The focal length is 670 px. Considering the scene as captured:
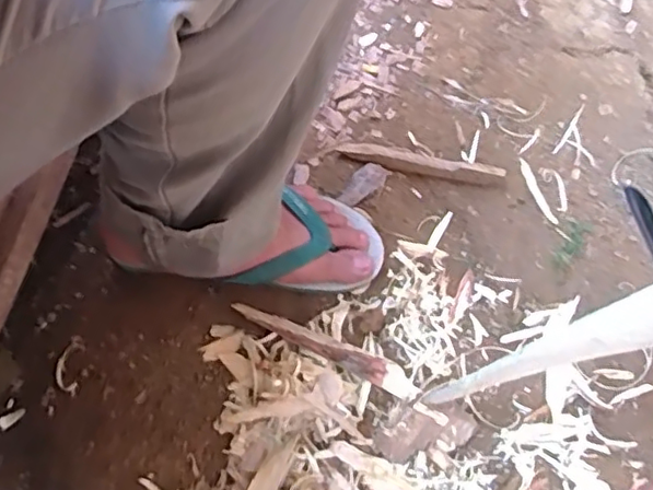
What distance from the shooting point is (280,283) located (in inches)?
24.53

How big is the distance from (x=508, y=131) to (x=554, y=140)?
0.162 feet

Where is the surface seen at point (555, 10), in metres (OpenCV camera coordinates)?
(0.257, -0.264, 0.755)

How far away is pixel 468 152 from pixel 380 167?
0.098 m

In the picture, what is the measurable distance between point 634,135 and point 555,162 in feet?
0.306

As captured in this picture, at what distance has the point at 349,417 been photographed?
57.2 cm

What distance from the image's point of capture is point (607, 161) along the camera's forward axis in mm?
708

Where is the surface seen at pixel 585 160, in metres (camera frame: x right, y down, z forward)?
(0.274, -0.090, 0.708)

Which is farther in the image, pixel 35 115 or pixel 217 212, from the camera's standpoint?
pixel 217 212

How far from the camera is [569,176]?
701 mm

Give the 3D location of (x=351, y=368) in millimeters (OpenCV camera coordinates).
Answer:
(22, 109, 594)

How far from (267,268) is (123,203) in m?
0.144

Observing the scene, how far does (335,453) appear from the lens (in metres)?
0.555

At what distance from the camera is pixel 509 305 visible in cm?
64.3

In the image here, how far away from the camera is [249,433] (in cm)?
57.2

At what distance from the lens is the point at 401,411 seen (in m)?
0.581

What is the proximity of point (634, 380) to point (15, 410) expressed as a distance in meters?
0.559

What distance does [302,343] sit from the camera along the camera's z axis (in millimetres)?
605

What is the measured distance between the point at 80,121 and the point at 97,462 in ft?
1.173

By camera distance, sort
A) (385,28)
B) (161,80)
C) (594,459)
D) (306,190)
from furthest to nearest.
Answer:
(385,28)
(306,190)
(594,459)
(161,80)

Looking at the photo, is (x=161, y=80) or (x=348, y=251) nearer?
(x=161, y=80)

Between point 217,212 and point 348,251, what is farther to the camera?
point 348,251

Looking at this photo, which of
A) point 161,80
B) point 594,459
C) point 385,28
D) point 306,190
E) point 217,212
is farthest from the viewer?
point 385,28
